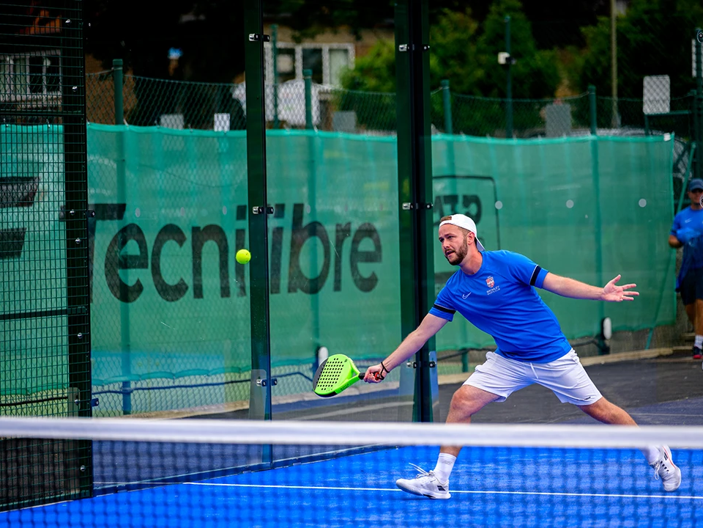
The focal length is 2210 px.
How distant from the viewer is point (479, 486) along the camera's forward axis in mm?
12432

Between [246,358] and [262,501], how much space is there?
344 centimetres

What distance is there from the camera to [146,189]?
15058mm

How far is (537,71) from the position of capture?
19675 mm

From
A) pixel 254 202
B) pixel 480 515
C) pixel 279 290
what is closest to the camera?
pixel 480 515

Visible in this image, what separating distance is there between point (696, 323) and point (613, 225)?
7.70 ft

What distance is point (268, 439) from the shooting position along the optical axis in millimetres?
6897

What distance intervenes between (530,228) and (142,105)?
465cm

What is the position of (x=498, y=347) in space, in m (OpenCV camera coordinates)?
(0.79, 0.45, 11.96)

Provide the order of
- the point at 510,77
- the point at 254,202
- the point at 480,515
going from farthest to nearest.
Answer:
the point at 510,77, the point at 254,202, the point at 480,515

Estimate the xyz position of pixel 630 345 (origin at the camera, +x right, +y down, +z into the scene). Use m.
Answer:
(2.09, 0.61, 16.61)

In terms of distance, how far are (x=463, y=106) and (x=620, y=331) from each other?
339 centimetres

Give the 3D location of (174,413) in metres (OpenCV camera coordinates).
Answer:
(-1.20, 1.01, 15.08)

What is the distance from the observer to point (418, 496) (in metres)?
11.9

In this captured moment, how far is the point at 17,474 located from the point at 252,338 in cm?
290

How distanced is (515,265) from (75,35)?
2.66 meters

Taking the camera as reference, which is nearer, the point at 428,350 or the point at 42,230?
the point at 42,230

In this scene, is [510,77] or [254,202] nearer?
[254,202]

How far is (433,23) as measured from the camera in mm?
20839

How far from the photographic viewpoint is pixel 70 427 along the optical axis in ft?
24.0

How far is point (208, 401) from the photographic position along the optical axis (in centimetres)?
1515

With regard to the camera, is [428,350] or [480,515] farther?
[428,350]

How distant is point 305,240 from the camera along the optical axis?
16550mm
